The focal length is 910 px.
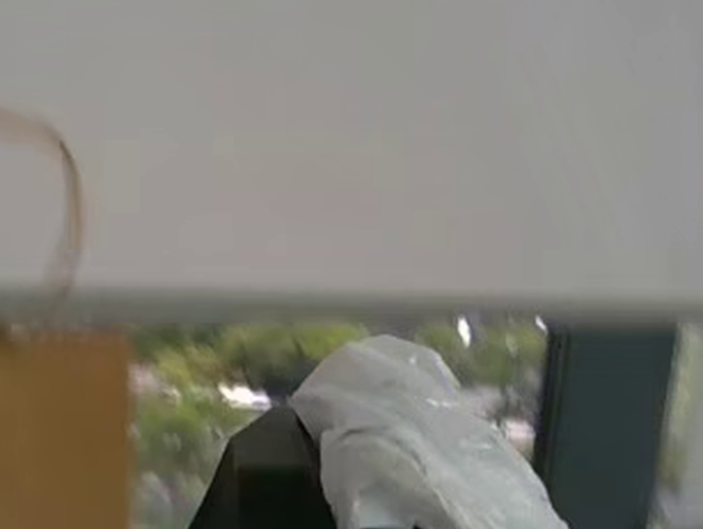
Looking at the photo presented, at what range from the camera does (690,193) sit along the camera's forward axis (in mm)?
926

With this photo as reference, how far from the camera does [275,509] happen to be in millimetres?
67

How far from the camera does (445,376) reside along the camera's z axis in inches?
3.78

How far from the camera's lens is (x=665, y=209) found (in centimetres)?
91.0

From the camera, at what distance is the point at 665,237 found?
35.95 inches
